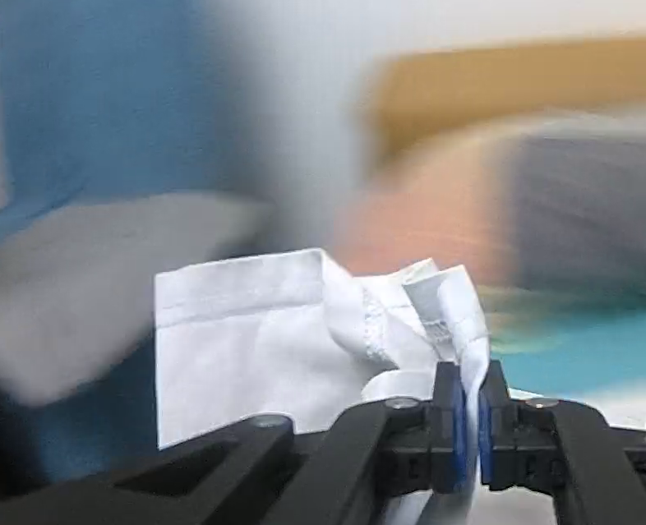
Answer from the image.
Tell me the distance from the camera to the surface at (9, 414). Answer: Maybe 63 cm.
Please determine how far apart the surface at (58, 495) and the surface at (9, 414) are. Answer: It comes to 67 cm.
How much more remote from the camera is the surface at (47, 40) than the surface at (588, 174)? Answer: The surface at (47, 40) is 64 cm farther back.
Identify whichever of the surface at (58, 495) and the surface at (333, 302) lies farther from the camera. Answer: My answer is the surface at (333, 302).
